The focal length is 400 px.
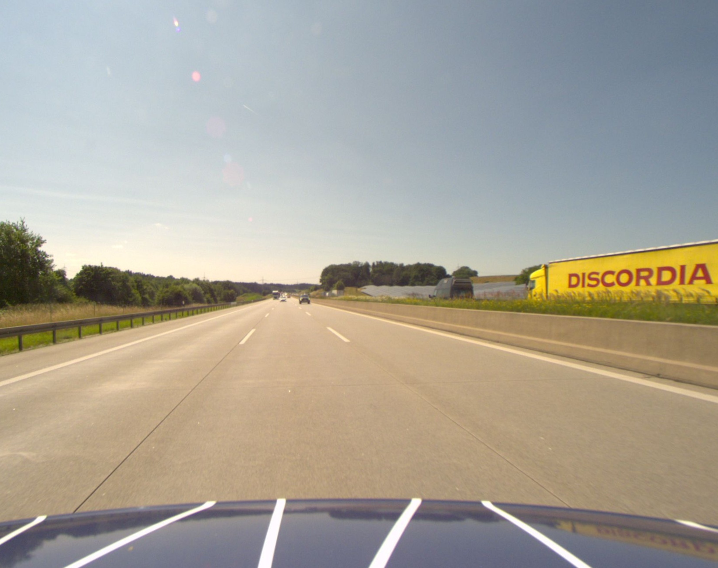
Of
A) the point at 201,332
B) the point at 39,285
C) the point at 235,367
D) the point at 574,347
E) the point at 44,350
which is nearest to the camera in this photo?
the point at 235,367

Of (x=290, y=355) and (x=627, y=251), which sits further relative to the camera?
(x=627, y=251)

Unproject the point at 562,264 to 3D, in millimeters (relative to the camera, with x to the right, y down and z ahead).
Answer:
(13766, -1291, 31832)

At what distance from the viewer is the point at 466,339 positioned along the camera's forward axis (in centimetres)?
1429

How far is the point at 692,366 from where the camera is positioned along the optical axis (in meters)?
7.29

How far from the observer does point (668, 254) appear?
79.5 ft

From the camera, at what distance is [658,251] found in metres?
24.7

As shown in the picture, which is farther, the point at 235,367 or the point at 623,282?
the point at 623,282

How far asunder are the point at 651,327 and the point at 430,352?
4620mm

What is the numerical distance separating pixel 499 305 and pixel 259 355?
28.2ft

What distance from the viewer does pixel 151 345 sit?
1314cm

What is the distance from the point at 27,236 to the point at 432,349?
34514 mm

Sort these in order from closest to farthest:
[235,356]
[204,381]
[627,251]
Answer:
[204,381] → [235,356] → [627,251]

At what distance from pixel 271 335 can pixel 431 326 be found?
684cm

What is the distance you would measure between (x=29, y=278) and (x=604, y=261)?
43.4m

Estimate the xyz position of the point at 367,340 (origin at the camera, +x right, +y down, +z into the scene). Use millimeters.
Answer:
(150, 2000, 14339)

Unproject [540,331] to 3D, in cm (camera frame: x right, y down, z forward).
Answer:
(428, 120, 1096)

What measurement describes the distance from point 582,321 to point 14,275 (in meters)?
38.1

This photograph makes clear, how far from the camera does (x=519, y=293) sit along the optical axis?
14806 millimetres

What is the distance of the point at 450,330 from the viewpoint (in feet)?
52.3

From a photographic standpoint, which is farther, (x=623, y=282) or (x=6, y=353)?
(x=623, y=282)

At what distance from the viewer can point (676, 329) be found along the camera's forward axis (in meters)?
8.23

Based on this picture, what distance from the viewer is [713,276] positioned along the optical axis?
871 inches
